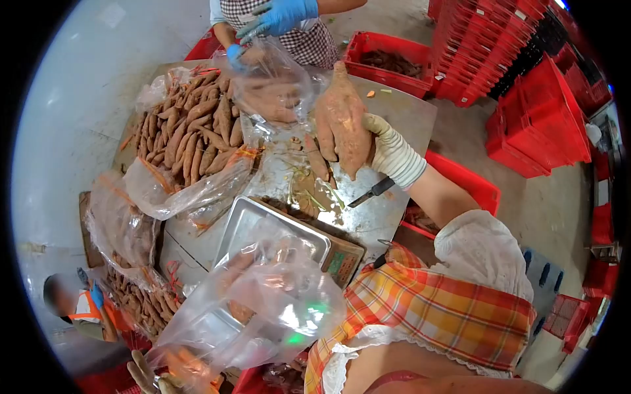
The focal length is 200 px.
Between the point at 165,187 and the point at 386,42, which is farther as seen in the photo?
the point at 386,42

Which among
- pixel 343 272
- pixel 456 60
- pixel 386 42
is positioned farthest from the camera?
pixel 386 42

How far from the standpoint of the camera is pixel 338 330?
9.59 inches

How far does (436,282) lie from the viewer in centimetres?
17.5

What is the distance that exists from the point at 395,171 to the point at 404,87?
3.869 feet

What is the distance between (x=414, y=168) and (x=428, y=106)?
1.203 ft

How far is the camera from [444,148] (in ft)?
3.69

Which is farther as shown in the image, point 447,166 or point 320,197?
point 447,166

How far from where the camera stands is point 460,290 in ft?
0.46

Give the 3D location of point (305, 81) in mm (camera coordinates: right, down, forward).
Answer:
(-43, -344, 530)

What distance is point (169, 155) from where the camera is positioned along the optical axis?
0.58m

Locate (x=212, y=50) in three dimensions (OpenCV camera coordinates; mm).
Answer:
(-923, -1255, 1199)

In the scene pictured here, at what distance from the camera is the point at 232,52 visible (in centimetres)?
43.3

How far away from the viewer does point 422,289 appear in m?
0.19

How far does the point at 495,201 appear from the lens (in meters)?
0.82

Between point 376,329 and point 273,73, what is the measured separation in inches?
21.68

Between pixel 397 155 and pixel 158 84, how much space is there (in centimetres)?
104.6

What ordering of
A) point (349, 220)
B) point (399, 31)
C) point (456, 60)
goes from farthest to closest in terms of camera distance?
point (399, 31) → point (456, 60) → point (349, 220)

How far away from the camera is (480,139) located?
3.357ft

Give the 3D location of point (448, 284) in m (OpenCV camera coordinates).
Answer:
(0.129, 0.088, 0.158)

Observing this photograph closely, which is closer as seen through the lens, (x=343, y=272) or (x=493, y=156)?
(x=343, y=272)

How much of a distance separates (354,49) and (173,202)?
1420mm

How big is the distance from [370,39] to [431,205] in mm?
1489
